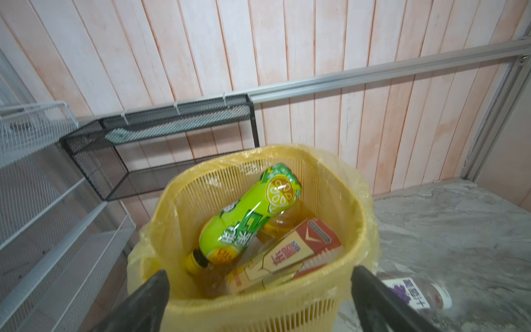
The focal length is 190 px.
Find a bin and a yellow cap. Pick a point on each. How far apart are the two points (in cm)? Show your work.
Bin: at (299, 306), depth ≈ 15.5 cm
Yellow cap: at (194, 267), depth ≈ 27.3 cm
Difference across the image ≈ 13.1 cm
Depth difference = 27.3 - 15.5 = 11.8 cm
Distance = √(difference across the image² + depth difference²) = √(13.1² + 11.8²) = 17.6 cm
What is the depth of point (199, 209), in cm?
33.2
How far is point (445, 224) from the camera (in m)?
0.510
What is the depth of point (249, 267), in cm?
22.0
